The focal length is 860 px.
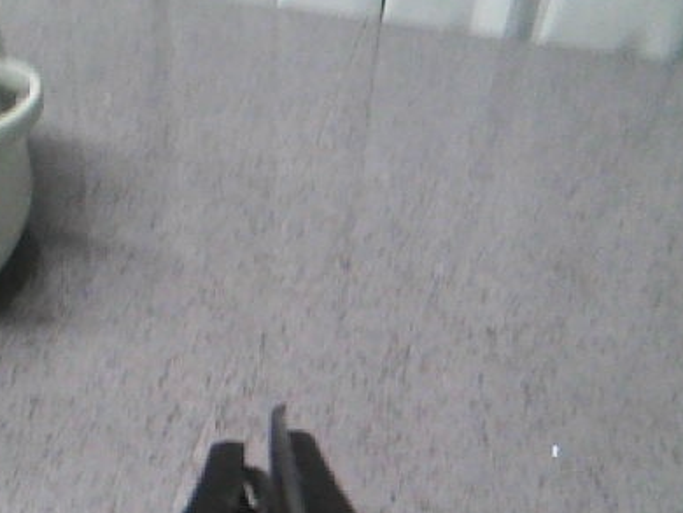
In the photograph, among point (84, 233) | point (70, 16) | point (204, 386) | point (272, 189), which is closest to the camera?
point (204, 386)

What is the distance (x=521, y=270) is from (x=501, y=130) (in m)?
0.156

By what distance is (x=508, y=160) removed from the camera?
59.0 centimetres

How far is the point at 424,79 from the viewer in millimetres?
672

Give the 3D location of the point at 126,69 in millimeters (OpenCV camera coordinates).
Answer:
(-162, -142, 644)

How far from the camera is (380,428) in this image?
1.302 ft

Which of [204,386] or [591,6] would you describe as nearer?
[204,386]

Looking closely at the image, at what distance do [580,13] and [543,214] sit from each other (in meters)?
0.249

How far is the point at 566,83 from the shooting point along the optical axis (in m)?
0.686

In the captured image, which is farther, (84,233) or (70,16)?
(70,16)

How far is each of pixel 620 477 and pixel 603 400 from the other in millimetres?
45

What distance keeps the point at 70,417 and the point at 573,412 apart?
0.233 metres

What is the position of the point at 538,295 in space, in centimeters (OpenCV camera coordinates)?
(10.6, 2.1, 48.3)

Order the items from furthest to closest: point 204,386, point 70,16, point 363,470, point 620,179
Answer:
1. point 70,16
2. point 620,179
3. point 204,386
4. point 363,470

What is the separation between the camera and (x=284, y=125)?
0.601 m

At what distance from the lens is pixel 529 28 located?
0.742 m

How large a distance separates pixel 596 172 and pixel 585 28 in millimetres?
188

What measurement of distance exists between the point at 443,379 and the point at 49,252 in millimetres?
224

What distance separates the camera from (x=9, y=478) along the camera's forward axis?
0.351 metres

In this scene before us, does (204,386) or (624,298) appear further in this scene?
(624,298)

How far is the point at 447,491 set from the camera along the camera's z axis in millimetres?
374

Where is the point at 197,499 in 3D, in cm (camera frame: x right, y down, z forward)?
(-1.6, 2.7, 9.4)

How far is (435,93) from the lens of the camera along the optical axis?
0.656 m
